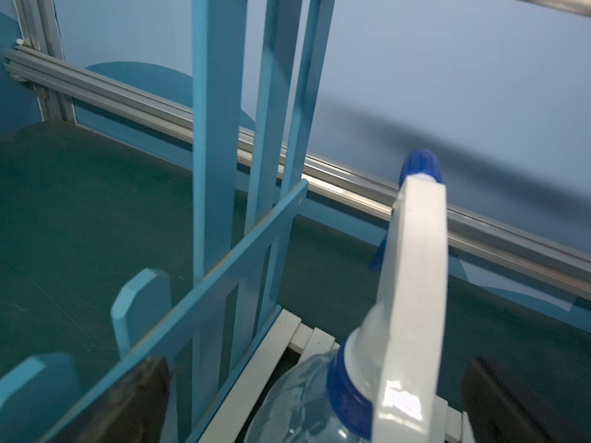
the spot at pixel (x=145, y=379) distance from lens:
3.5in
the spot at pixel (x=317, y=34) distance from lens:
5.9in
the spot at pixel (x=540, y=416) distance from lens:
2.8in
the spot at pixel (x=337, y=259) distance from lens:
15.9in
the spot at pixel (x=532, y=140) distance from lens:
12.7in
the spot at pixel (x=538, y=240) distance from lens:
13.7in
